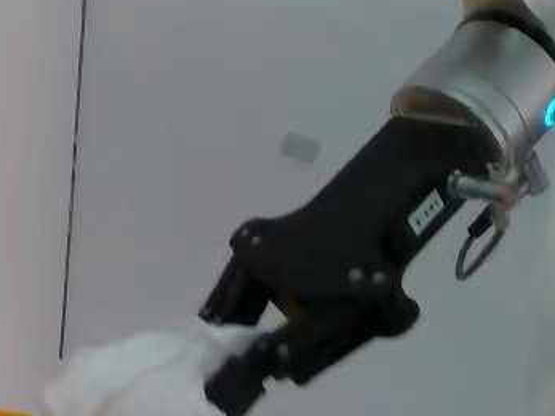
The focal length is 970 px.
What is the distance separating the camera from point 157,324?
0.814m

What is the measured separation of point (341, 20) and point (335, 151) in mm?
102

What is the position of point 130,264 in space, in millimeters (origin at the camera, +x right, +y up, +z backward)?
(-124, -48, -816)

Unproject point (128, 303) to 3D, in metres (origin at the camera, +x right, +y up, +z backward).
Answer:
(-0.126, -0.081, -0.818)

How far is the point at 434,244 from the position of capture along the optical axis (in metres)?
0.771

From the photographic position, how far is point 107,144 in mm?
811

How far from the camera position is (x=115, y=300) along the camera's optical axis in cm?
82.0

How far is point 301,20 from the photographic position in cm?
77.4

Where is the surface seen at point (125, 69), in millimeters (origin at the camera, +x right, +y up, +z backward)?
(-125, 114, -803)

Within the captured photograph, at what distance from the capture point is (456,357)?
0.777 m

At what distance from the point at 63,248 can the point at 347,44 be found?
29.1 centimetres

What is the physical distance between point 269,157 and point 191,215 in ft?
0.267

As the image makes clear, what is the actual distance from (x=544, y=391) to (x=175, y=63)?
2096 millimetres

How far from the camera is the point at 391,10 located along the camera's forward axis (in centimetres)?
76.1

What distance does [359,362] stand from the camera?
789mm

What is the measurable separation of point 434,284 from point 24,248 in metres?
0.322

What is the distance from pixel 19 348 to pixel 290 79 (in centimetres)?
30.3

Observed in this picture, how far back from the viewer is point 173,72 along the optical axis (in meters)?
0.796
